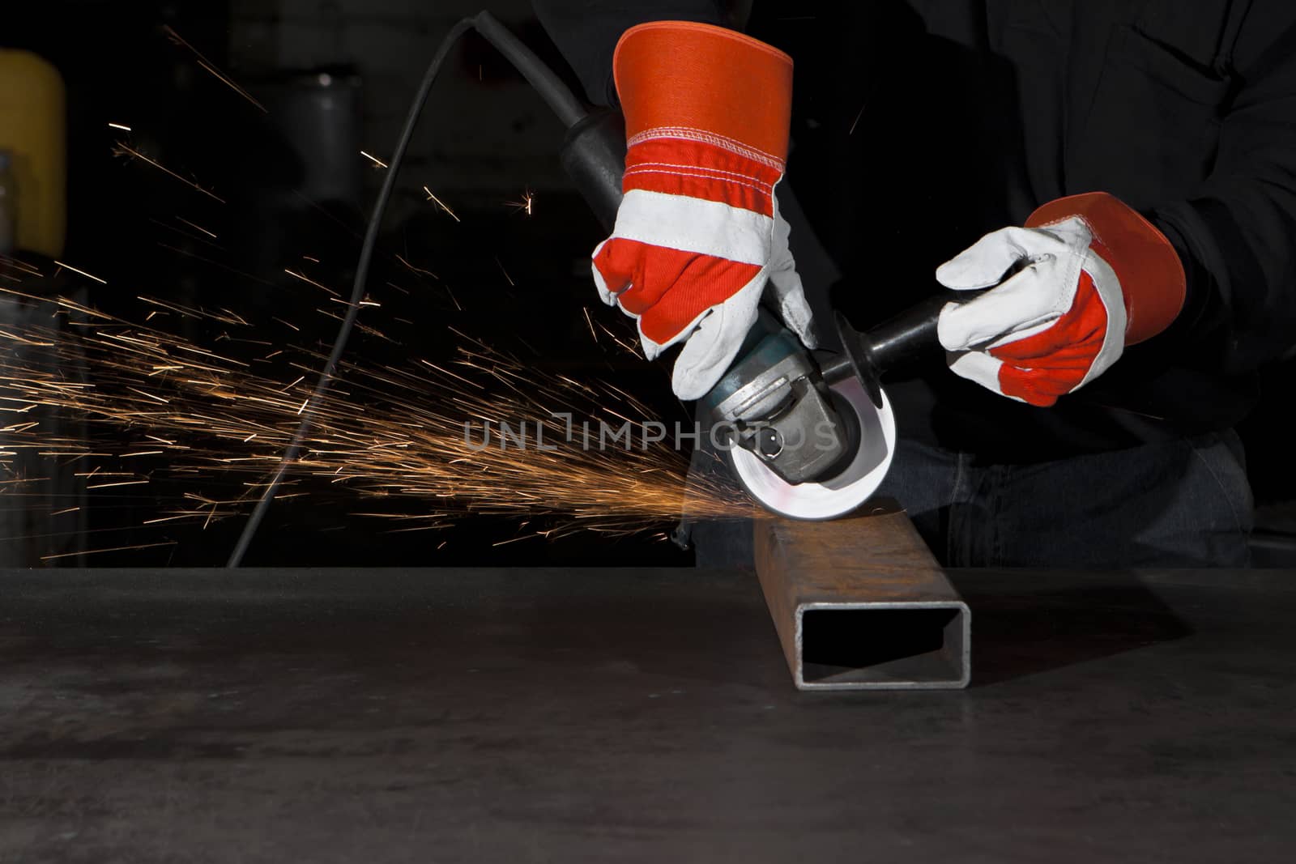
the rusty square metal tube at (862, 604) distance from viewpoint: 103 cm
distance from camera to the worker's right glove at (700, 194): 116 cm
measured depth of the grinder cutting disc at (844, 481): 124 cm
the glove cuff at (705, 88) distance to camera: 117 cm
